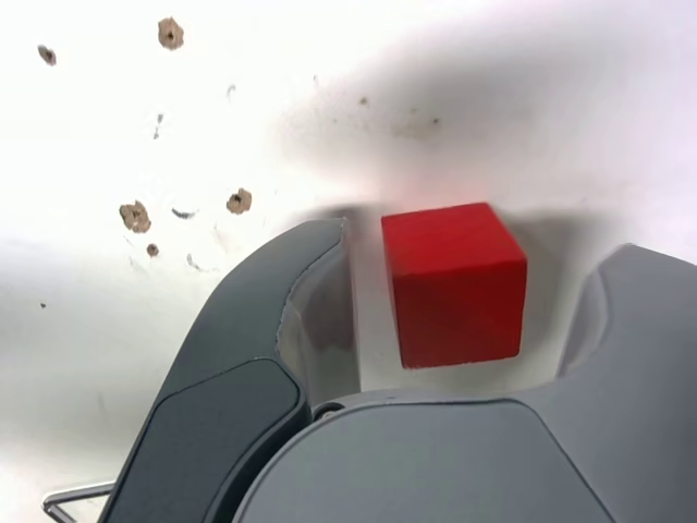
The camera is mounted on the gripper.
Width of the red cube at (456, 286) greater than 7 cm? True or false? false
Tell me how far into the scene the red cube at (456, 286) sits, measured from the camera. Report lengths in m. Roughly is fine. 0.12 m
